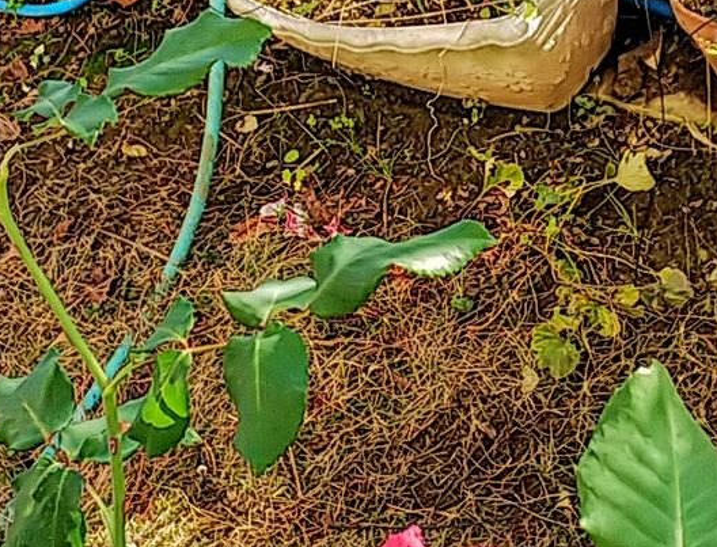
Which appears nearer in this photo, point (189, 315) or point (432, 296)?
point (189, 315)

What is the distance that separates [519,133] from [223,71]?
17.4 inches

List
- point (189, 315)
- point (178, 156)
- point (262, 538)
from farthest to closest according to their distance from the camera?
point (178, 156) → point (262, 538) → point (189, 315)

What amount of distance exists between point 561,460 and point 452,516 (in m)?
0.14

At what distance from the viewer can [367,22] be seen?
2.14m

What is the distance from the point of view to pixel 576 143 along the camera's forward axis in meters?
2.20

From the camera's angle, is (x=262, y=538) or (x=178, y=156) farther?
(x=178, y=156)

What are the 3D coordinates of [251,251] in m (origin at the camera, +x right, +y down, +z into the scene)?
(-0.14, -0.03, 2.29)

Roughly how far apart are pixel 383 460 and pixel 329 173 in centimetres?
46

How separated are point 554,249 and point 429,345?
198 mm

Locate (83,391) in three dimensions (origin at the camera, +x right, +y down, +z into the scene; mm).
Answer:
(-360, 155, 2205)

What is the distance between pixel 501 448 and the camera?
2012mm

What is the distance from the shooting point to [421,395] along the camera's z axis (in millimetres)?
2092

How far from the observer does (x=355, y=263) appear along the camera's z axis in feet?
2.88

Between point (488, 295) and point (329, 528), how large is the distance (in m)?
0.37

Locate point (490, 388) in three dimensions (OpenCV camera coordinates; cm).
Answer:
(16, 14, 206)

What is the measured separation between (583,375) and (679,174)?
30 cm

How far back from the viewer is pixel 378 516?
2.00m

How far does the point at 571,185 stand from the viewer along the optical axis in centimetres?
216

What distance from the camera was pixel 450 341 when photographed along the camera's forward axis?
6.96 ft

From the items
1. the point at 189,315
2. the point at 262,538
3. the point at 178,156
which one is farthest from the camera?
the point at 178,156

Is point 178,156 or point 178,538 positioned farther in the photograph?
point 178,156

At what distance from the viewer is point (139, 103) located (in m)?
2.49
